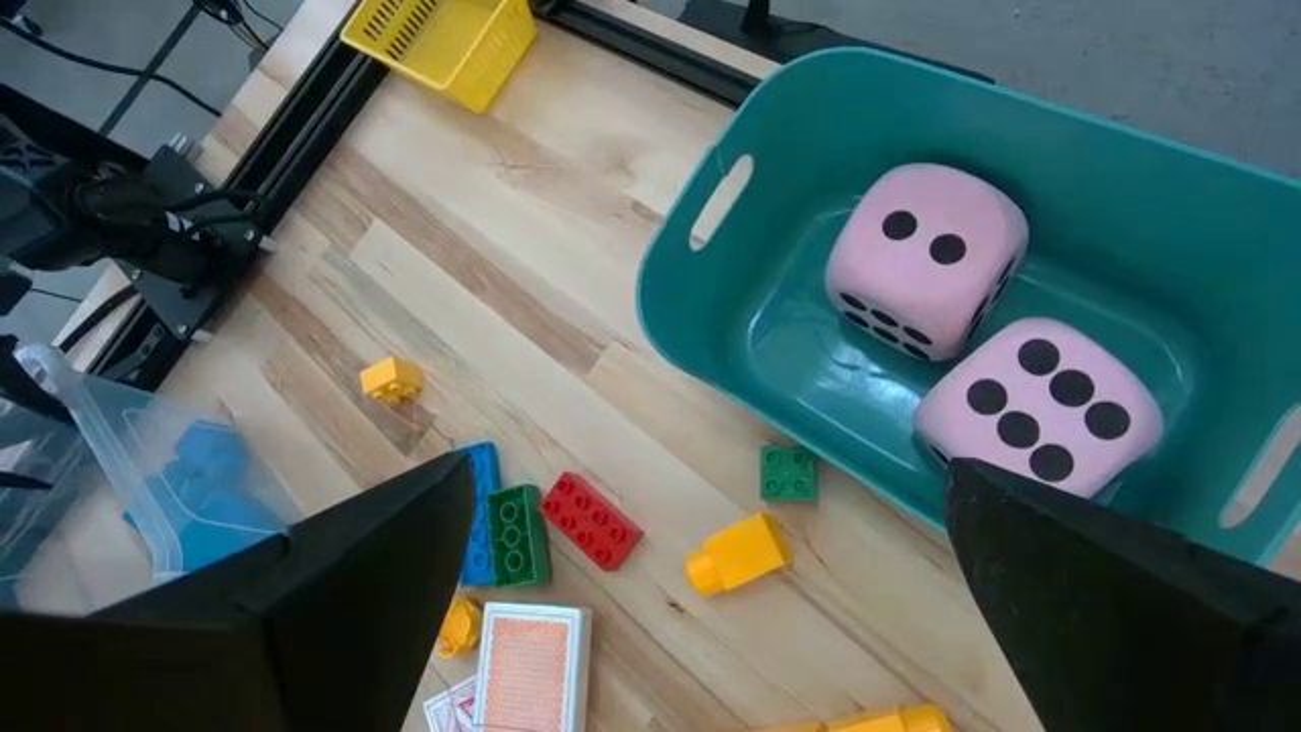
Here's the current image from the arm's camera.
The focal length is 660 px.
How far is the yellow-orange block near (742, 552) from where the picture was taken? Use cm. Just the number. 37.5
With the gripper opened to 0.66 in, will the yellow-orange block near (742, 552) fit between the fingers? No.
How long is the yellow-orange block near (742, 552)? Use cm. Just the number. 5.8
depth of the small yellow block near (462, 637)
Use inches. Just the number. 17.3
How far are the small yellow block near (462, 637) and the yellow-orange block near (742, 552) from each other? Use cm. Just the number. 20.3
